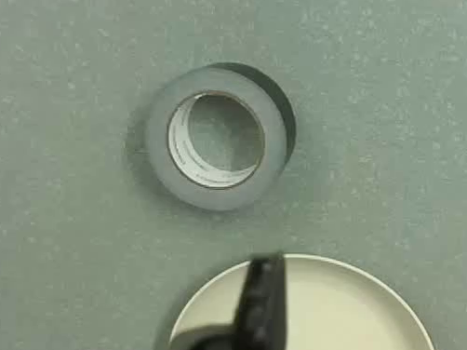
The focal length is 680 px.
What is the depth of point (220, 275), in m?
0.615
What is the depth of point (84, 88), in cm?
60.3
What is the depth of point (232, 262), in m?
0.634
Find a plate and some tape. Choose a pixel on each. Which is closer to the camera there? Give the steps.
Plate: pixel (359, 343), depth ≈ 63.6 cm
Tape: pixel (219, 189), depth ≈ 56.6 cm
Depths: 56.6 < 63.6
Closer to the camera: tape
